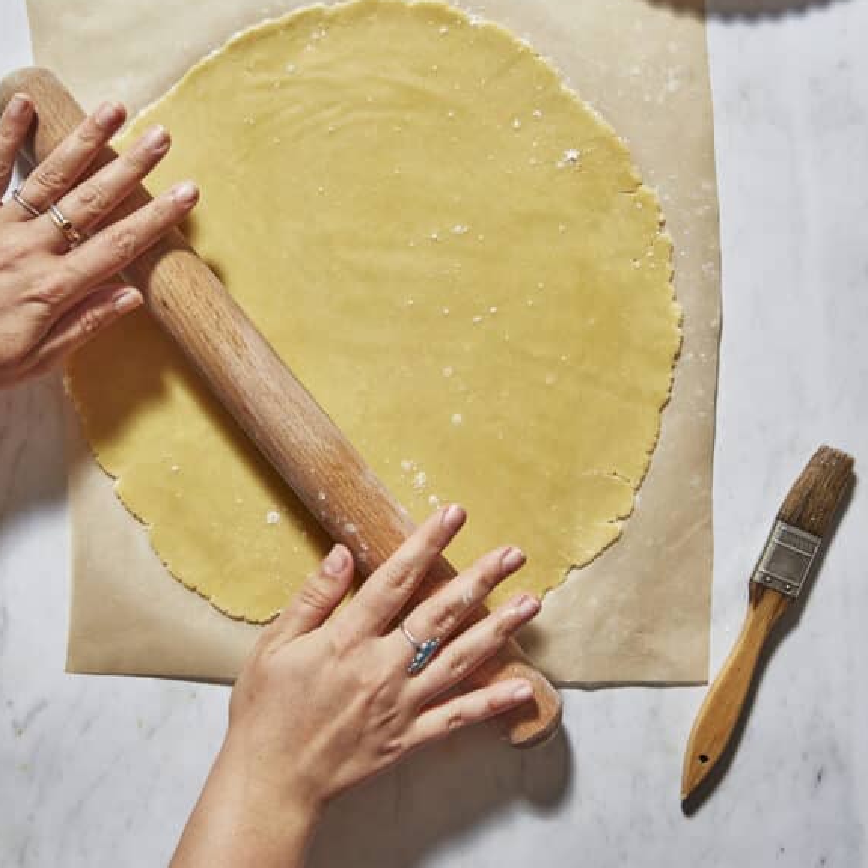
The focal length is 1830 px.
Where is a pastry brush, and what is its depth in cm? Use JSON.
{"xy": [769, 603], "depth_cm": 95.6}
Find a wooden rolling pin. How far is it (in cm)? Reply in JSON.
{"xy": [272, 400], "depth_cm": 90.6}
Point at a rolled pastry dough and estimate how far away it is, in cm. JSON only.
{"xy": [400, 299], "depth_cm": 95.9}
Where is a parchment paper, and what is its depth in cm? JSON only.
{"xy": [605, 59], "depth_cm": 97.3}
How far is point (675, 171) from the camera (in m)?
0.972
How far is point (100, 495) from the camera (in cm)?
96.8
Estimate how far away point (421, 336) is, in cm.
95.8
